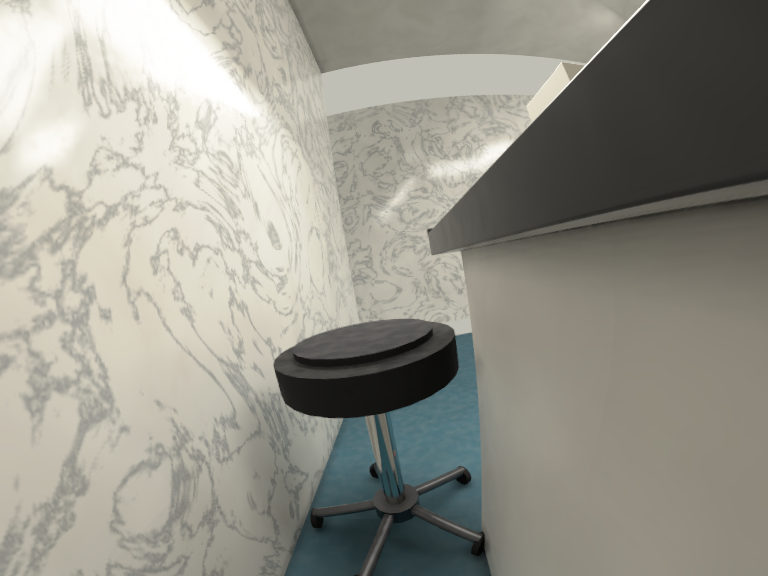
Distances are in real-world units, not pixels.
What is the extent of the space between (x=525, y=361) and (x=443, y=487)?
2.877 feet

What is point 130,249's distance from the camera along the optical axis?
0.384 metres

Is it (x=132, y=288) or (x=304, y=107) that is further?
(x=304, y=107)

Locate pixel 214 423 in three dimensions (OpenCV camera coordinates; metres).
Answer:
(-0.379, 0.303, 0.535)

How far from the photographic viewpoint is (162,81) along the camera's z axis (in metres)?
0.426

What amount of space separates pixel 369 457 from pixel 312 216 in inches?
52.23

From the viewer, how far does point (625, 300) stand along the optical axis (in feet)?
0.408

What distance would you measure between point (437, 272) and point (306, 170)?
7.591 feet

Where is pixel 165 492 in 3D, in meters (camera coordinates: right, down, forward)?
(-0.384, 0.359, 0.326)

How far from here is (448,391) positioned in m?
1.705

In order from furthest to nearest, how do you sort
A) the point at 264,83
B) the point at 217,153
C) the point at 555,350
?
the point at 264,83, the point at 217,153, the point at 555,350

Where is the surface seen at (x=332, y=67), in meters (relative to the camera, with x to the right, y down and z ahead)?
(-0.540, -2.311, 2.455)

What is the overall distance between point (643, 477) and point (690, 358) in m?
0.081

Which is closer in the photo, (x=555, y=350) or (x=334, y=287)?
(x=555, y=350)

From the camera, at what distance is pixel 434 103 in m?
3.409

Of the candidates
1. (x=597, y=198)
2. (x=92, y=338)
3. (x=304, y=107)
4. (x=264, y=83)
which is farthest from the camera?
(x=304, y=107)

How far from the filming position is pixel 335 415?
49.4cm

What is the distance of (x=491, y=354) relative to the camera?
440mm

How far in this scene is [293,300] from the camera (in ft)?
3.885

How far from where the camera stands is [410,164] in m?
3.504

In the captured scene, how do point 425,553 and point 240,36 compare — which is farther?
point 240,36

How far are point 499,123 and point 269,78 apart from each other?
10.993 ft

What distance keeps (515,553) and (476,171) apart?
382.5 cm
